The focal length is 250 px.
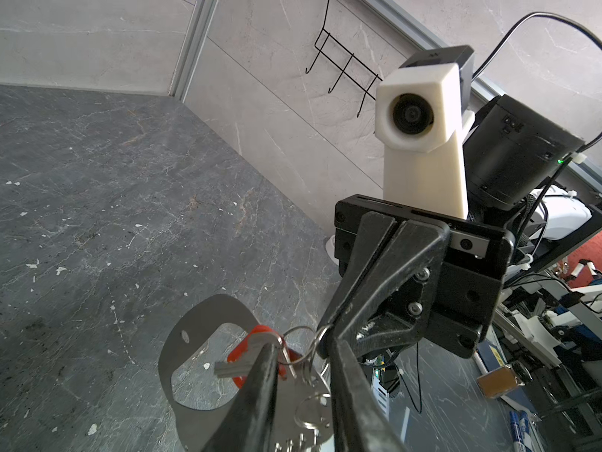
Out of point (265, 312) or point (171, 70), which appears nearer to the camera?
point (265, 312)

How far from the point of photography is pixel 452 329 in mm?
144

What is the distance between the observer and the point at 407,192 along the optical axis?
0.518ft

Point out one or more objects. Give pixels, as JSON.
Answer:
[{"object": "flat grey metal keyring", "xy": [186, 344]}, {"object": "red plastic tag", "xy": [242, 350]}]

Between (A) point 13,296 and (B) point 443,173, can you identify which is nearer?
(B) point 443,173

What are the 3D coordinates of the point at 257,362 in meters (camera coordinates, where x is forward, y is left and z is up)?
(0.082, 0.014, -0.040)

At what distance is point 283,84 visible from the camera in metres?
0.68

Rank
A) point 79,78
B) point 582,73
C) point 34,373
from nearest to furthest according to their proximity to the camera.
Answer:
1. point 34,373
2. point 582,73
3. point 79,78

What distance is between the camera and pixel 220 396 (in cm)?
31.5

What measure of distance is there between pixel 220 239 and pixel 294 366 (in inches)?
16.61

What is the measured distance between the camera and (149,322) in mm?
323

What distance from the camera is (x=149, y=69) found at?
0.66 meters

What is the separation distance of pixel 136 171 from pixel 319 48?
50.2 cm

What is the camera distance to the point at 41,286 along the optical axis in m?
0.29

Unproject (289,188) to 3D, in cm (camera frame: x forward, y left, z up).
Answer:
(78.6, 3.3, 11.2)

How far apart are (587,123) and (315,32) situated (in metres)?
0.62

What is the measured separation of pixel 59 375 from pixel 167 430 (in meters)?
0.12

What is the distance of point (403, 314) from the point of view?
14.5 centimetres
